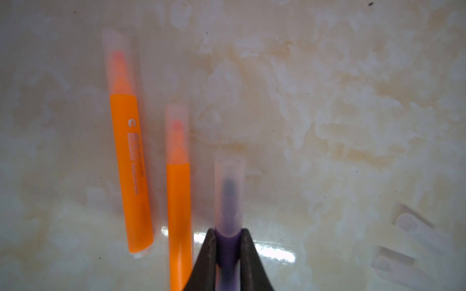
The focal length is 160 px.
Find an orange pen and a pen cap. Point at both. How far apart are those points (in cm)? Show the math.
Orange pen: pixel (123, 104), depth ≈ 10.0 cm
Pen cap: pixel (115, 43), depth ≈ 10.8 cm
Gap across the image ≈ 4.1 cm
Depth gap = 10.8 - 10.0 = 0.8 cm
Straight-line distance = √(gap across the image² + depth gap²) = √(4.1² + 0.8²) = 4.2 cm
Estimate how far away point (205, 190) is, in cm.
11.9
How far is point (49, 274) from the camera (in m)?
0.114
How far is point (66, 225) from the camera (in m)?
0.113
